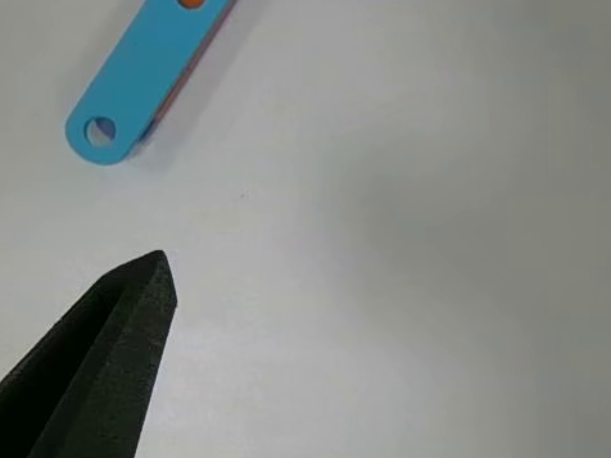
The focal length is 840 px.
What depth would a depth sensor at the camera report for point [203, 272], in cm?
28.1 cm
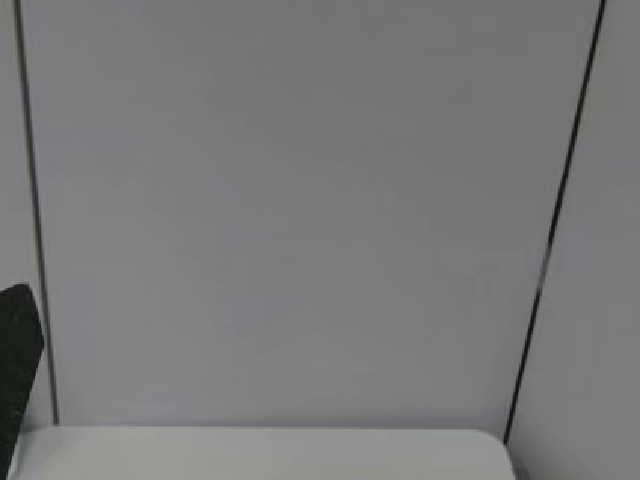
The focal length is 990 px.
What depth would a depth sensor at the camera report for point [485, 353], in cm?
83.4 cm
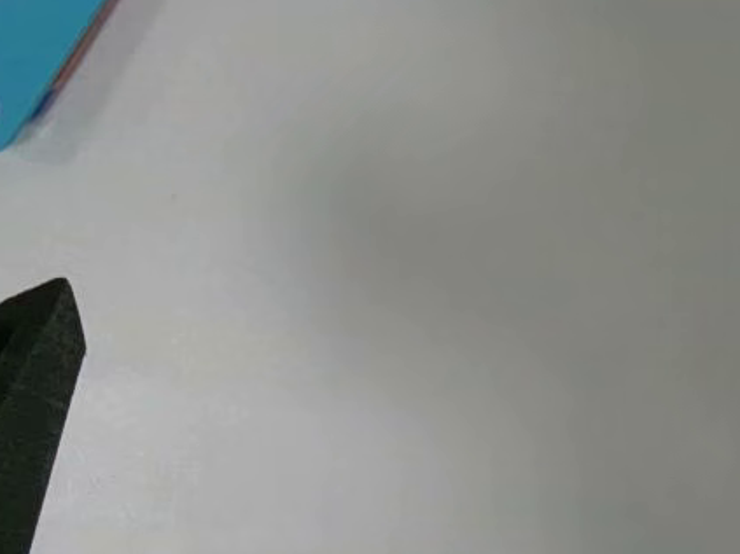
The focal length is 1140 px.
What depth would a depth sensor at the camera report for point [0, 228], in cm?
27.1 cm
